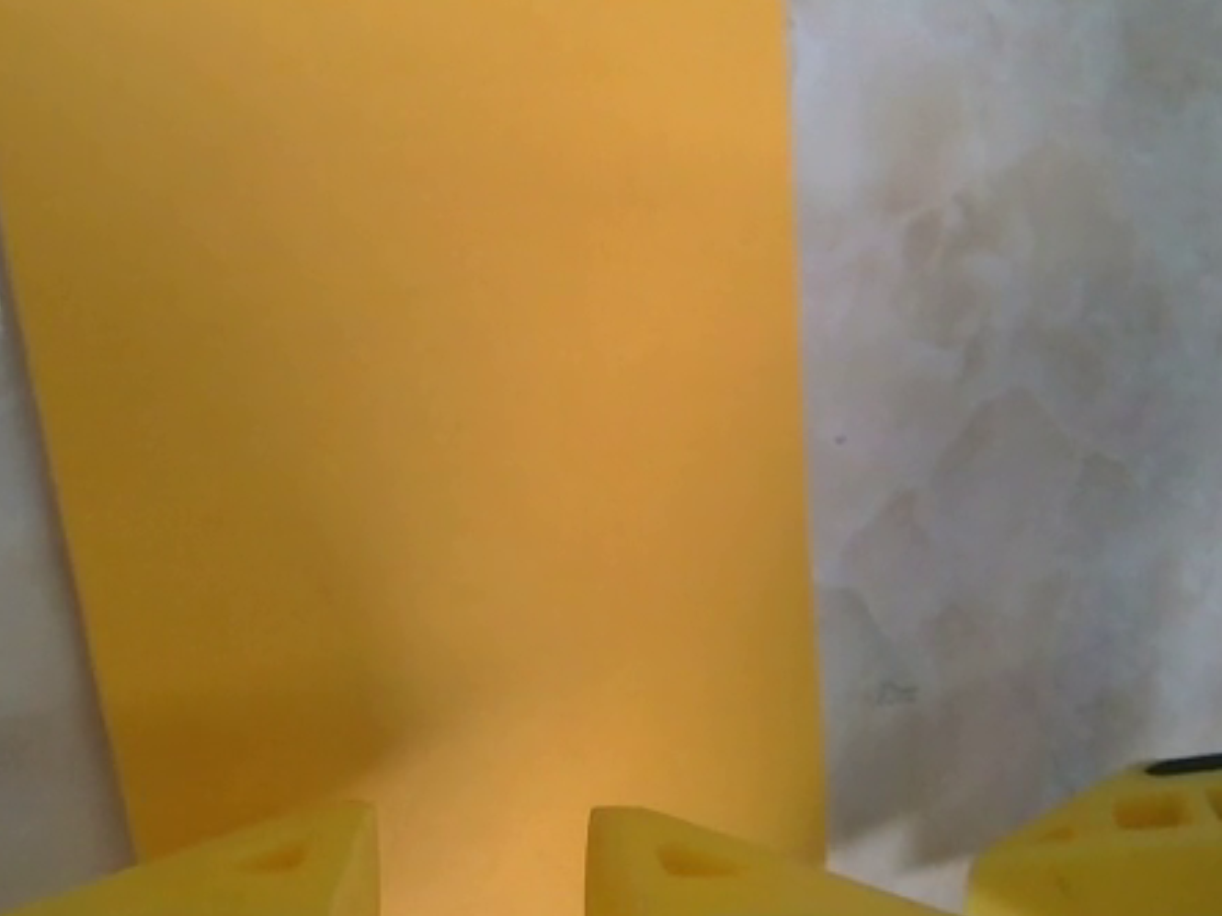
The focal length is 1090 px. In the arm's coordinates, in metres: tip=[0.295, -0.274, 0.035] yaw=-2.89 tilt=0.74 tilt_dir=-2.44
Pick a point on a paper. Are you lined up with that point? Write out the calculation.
Paper: at (398, 235)
Going straight down, the gripper lands at: (360, 776)
Gap right in the picture ≈ 0.004 m
Gap up in the picture ≈ 0.054 m
Picture right, in the arm's axes = (cos(yaw), sin(yaw)) = (cos(-2.89), sin(-2.89)) = (-0.969, -0.249)
Picture up, in the arm's axes = (-sin(yaw), cos(yaw)) = (0.249, -0.969)
Move = gap right · picture right + gap up · picture up = 0.004 · (-0.969, -0.249) + 0.054 · (0.249, -0.969) = (0.010, -0.053) m
New position = tip + move = (0.295, -0.274) + (0.010, -0.053) = (0.305, -0.327) m
Length of the move = √(0.010² + (-0.053)²) = 0.054 m
Lined up (within 0.02 m)? 0.054 ≥ 0.02, so no
